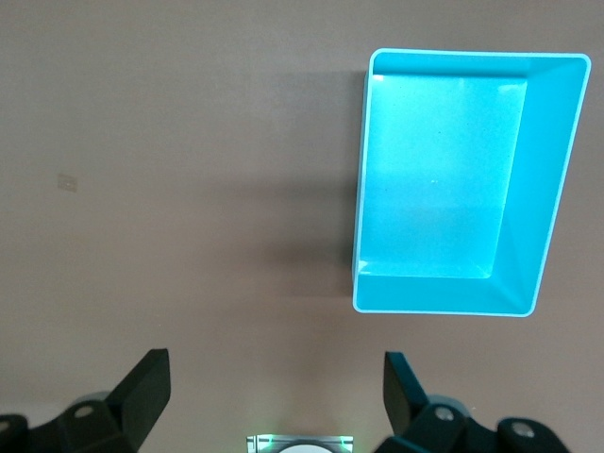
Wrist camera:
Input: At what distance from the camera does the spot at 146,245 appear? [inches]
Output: It's about 22.3 in away.
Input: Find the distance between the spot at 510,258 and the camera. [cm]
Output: Close to 52.7 cm.
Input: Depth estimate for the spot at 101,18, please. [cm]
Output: I'd estimate 47.8 cm.
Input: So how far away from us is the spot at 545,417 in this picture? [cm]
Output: It's 64.5 cm away.
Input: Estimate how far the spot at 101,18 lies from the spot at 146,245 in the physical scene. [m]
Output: 0.318 m
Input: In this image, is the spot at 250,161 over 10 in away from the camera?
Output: yes
